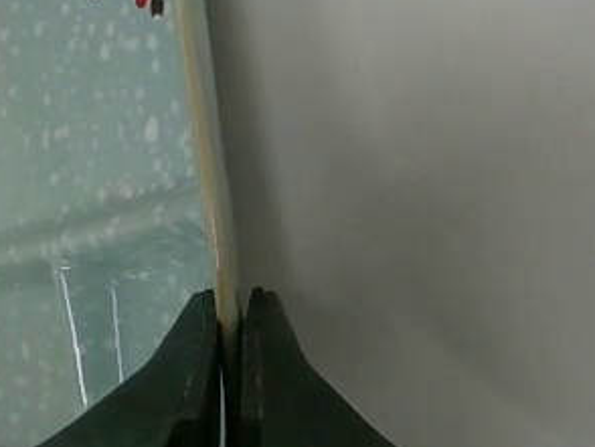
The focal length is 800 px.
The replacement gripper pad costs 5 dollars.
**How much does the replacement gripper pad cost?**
5 dollars

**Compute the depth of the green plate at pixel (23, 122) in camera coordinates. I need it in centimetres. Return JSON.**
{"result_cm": 20}

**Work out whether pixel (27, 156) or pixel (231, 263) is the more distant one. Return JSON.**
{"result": "pixel (27, 156)"}

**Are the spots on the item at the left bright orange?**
No, the spots are whitish.

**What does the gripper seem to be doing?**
Gripping an item by its edge

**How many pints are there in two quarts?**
Four pints

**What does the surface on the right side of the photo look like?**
A plain, smooth grey-white surface

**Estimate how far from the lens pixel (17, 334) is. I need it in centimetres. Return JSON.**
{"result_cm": 20}

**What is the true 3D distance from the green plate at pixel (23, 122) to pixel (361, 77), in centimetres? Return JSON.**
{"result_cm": 9}

